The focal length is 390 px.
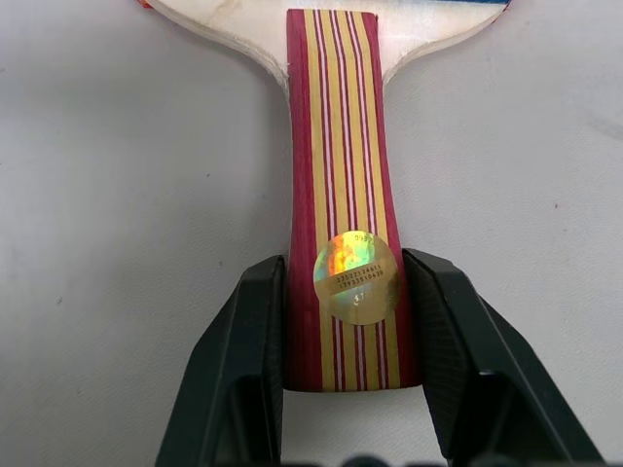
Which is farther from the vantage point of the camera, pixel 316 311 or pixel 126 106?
pixel 126 106

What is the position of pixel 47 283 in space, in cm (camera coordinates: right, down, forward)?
(-7.0, 1.3, 10.1)

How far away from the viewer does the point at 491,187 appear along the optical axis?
0.121m

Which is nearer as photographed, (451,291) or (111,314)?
(451,291)

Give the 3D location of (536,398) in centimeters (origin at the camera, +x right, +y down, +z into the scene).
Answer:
(3.5, 2.5, 5.8)

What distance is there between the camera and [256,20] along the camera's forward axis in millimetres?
110

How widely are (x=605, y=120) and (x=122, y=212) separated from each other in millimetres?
164

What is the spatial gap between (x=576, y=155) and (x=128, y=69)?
149mm

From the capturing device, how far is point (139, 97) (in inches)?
4.49

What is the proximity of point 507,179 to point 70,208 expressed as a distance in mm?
132

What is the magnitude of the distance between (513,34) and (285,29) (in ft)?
0.283

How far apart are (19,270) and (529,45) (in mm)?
178

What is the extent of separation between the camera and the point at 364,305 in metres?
0.081

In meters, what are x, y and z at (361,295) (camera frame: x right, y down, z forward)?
(0.011, 0.013, 0.081)

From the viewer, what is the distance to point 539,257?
0.384 ft

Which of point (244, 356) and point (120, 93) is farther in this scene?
point (120, 93)

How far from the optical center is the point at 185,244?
0.106 metres

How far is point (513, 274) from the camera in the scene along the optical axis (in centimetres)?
11.5

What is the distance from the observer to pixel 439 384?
0.071m

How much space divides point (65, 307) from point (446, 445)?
0.315 feet

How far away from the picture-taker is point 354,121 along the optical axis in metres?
0.094
